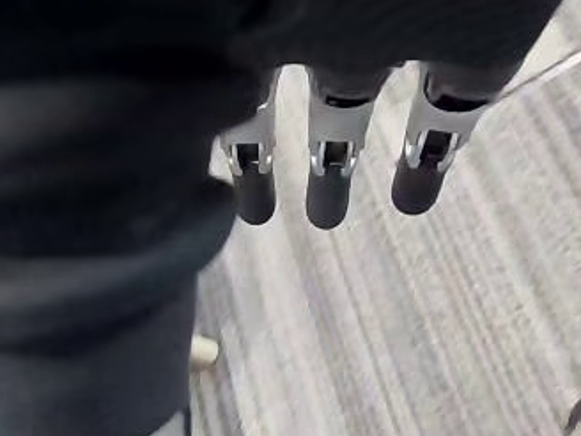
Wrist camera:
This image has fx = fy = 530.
the point at (209, 318) z-depth (cm) ... 55
depth reading for the point at (503, 139) (cm) ... 44
real distance the point at (503, 139) to the point at (362, 348) (cm) ... 20
distance from camera to the point at (85, 179) (cm) ... 5
